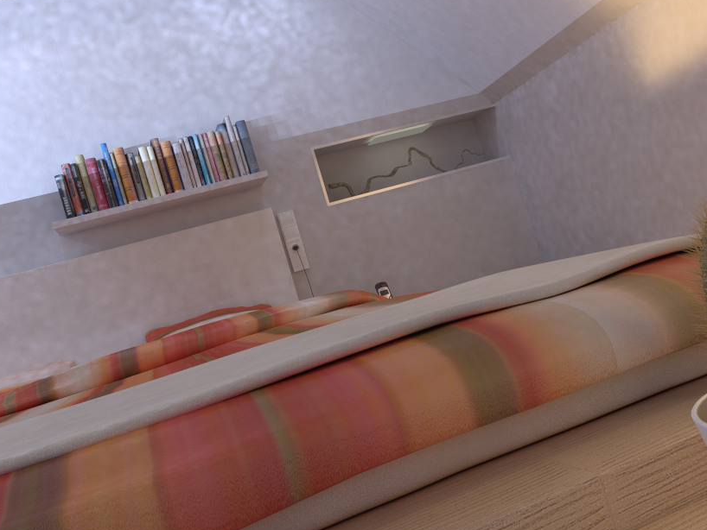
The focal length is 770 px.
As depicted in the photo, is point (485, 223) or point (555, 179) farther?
point (485, 223)

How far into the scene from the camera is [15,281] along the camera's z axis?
10.7 ft

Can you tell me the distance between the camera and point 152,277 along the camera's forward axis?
339 cm

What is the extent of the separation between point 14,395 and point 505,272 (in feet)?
5.45

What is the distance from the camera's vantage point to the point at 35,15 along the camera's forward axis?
347 centimetres

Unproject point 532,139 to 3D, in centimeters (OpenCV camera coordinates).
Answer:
(88, -62, 372)

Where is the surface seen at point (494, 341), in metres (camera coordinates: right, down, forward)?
(0.14, 0.08, 0.75)

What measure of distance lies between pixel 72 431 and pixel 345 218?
2991 millimetres

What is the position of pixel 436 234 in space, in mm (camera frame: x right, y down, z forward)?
(416, -155, 3841)

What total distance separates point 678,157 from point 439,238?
1338 millimetres

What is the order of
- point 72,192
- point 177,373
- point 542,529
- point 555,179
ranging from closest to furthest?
point 542,529 < point 177,373 < point 72,192 < point 555,179

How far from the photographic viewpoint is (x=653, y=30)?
2.72 metres

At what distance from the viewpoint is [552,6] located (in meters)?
3.03

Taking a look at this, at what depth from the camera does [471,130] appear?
4270 mm

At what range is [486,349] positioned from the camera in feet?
2.42

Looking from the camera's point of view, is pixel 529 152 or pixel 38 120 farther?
pixel 529 152

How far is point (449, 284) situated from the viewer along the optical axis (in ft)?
12.6

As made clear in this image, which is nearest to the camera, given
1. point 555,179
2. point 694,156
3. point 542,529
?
point 542,529

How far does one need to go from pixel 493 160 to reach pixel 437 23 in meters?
0.78

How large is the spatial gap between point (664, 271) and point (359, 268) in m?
2.91

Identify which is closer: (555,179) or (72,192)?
(72,192)

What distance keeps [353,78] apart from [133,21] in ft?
3.49

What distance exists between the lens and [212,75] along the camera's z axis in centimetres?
364
